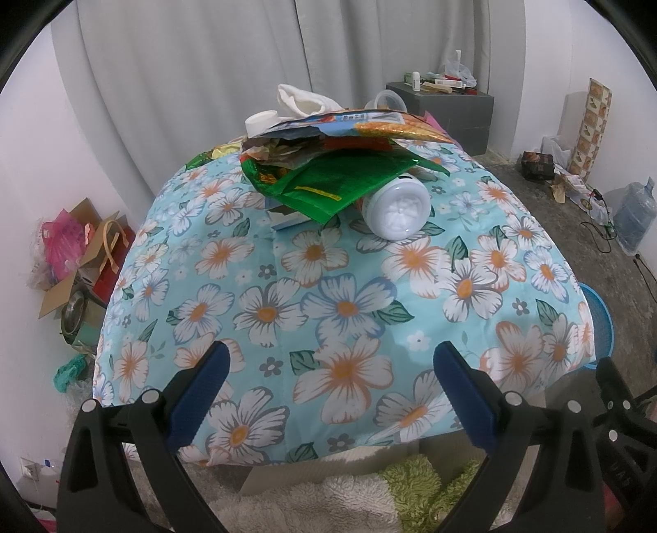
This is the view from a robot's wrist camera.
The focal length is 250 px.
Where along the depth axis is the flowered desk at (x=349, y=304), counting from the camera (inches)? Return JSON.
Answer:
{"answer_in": 7.8}
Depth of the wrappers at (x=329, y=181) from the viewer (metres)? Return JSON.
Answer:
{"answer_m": 0.187}
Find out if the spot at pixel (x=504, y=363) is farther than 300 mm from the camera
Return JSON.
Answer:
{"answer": false}
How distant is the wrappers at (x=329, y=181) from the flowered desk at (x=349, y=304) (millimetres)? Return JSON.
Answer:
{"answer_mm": 98}
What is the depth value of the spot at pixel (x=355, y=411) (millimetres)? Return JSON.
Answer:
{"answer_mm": 143}
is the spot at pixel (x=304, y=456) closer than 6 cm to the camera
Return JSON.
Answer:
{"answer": false}
